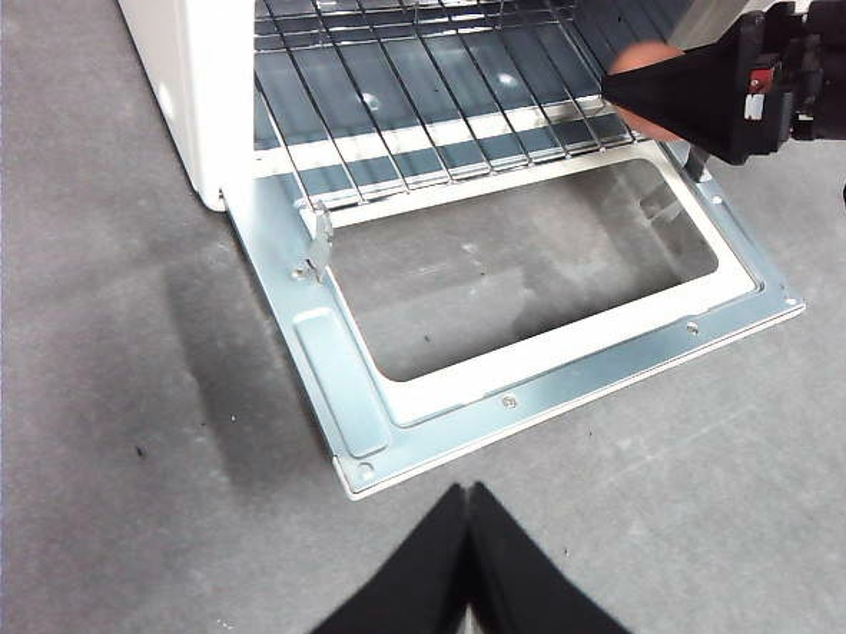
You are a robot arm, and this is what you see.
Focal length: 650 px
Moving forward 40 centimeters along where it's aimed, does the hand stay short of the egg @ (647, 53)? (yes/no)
No
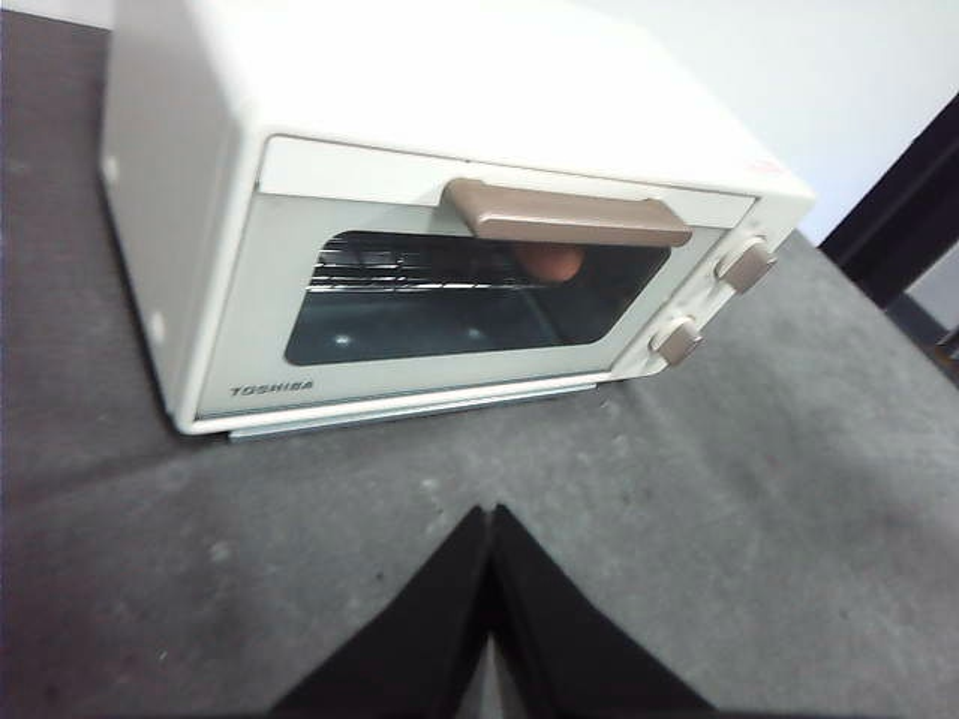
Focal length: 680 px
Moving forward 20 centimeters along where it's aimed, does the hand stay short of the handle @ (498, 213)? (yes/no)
No
